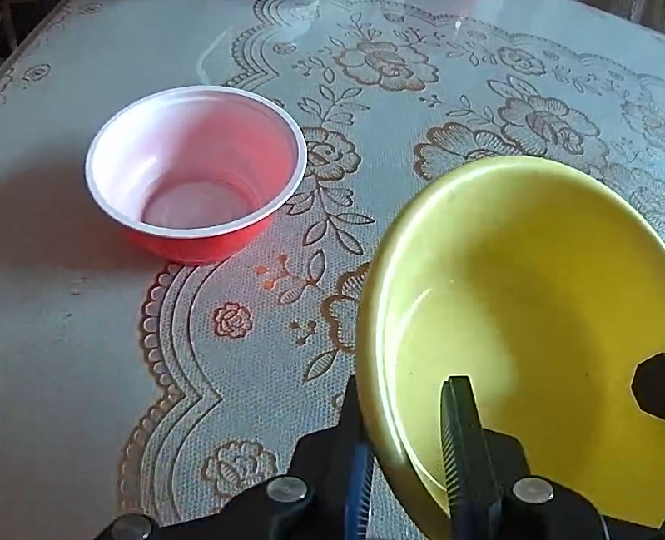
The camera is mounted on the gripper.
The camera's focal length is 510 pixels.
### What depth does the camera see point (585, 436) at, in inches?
5.9 inches.

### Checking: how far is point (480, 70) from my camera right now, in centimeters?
45.5 centimeters.

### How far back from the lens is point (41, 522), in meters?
0.181 meters.

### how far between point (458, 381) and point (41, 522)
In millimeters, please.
195 millimeters.

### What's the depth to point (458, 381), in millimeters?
118 millimeters.

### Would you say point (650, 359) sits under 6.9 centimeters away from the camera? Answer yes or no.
No.

